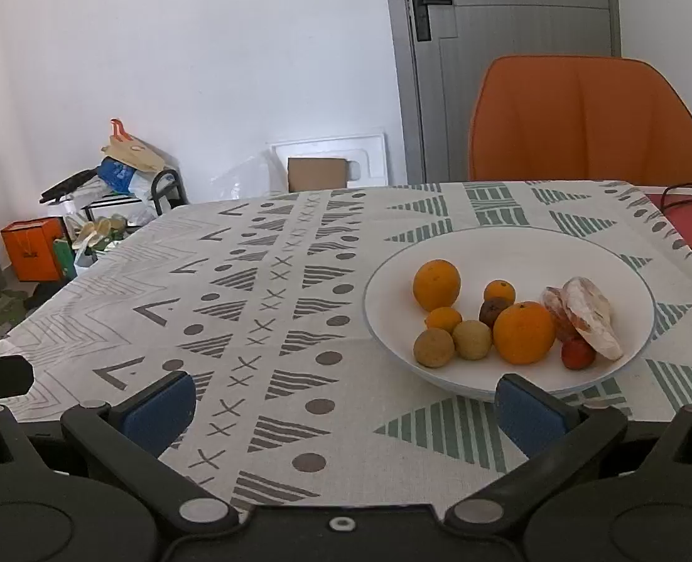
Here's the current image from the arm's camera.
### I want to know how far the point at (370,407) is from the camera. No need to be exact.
Approx. 29 centimeters.

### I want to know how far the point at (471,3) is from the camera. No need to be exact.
Approx. 146 centimeters.

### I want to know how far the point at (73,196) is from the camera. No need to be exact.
Approx. 187 centimeters.

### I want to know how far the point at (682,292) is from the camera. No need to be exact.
Approx. 32 centimeters.

